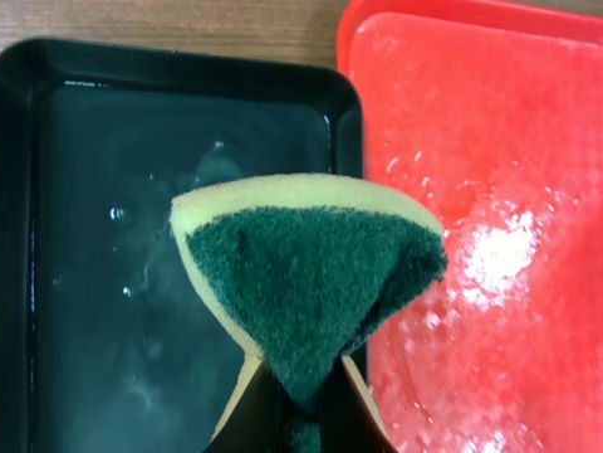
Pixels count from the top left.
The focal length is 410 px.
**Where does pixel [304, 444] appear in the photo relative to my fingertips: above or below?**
Below

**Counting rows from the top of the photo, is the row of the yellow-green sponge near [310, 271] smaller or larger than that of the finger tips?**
Smaller

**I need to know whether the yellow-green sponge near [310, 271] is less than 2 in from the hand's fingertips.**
Yes

